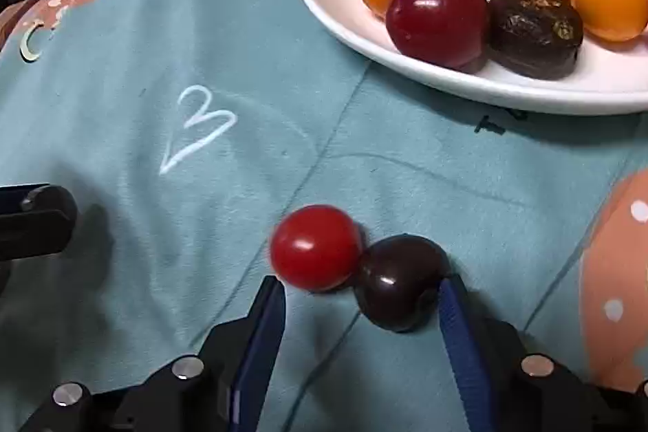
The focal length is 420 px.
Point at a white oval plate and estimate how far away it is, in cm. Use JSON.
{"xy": [631, 79], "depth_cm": 15.3}
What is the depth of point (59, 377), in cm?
13.7
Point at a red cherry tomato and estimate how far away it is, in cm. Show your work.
Location: (318, 241)
Edge pixels: (270, 248), (360, 248)
Size in the image = 360 - 270 = 90 px
True size ≈ 3.0 cm
Depth = focal length * true size / size in the image = 420 * 3.0 / 90 = 14.0 cm
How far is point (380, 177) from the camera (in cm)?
16.0
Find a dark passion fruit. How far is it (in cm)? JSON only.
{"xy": [535, 36], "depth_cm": 14.9}
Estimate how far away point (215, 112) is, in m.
0.199
